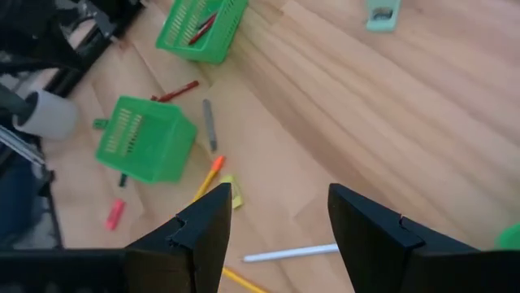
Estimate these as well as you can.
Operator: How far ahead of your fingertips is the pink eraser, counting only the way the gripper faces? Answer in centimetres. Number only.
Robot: 28
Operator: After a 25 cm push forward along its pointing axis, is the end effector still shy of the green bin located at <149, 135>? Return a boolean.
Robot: true
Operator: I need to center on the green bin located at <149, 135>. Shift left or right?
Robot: left
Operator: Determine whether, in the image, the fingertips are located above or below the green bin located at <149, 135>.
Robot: below
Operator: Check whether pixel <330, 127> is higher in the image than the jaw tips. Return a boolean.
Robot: true
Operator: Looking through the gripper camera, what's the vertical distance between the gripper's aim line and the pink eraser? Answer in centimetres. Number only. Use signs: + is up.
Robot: -19
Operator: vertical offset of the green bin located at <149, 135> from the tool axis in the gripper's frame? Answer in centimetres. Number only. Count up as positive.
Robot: -8
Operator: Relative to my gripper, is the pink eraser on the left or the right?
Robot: left
